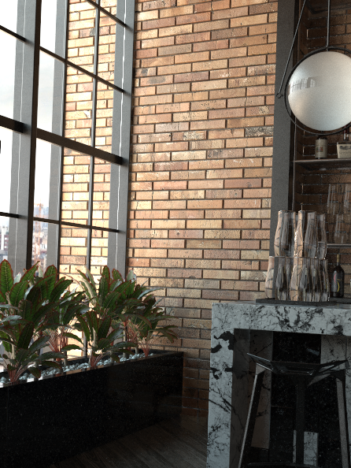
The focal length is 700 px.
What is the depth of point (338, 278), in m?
4.760
